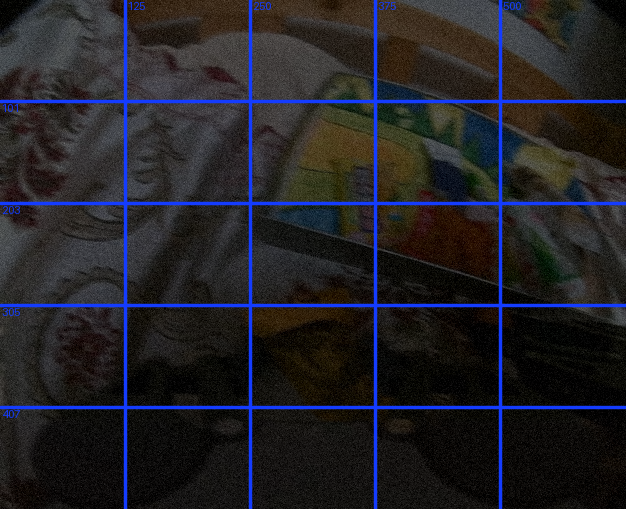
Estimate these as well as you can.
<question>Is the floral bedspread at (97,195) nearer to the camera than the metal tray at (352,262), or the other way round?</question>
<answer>the floral bedspread</answer>
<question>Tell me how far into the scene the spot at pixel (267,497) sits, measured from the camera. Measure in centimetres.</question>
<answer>3.9cm</answer>
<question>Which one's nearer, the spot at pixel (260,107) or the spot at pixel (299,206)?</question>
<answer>the spot at pixel (299,206)</answer>
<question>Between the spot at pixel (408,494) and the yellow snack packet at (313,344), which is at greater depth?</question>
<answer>the yellow snack packet at (313,344)</answer>
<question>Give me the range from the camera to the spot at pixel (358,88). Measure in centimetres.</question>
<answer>30.7cm</answer>
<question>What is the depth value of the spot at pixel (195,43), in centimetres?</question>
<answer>29.4cm</answer>
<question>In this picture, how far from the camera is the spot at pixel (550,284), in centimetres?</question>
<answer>17.4cm</answer>
